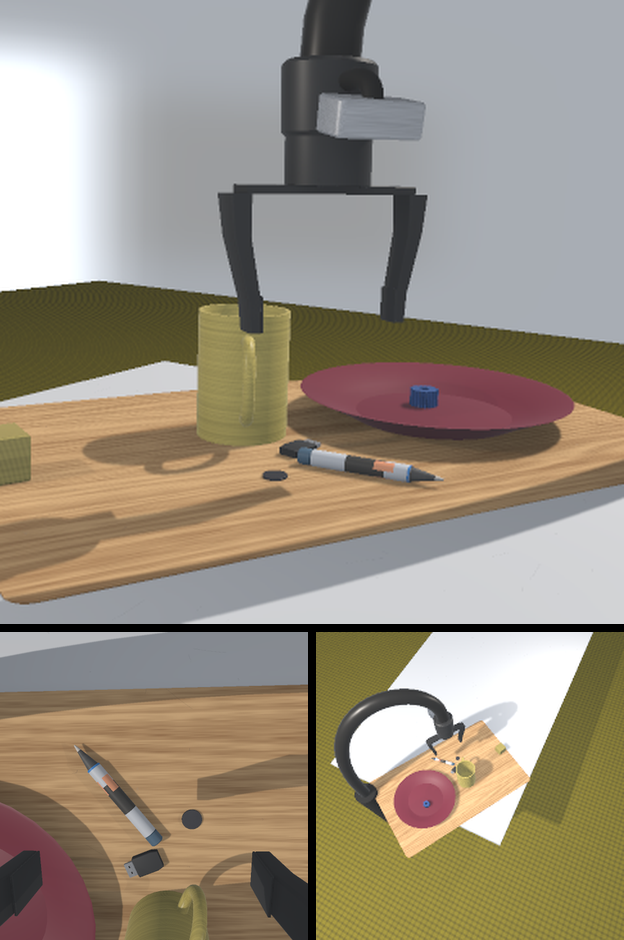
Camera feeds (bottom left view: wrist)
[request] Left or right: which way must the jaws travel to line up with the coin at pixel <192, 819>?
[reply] From what I can see, right.
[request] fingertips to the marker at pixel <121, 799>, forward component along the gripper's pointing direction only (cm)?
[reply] Estimated 10.0 cm.
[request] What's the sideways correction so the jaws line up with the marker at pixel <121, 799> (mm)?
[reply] My estimate is 28 mm to the left.
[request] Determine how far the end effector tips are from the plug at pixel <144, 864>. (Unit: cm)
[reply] 11.6 cm from the fingertips.
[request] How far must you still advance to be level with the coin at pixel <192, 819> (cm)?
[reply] Approximately 10.9 cm.
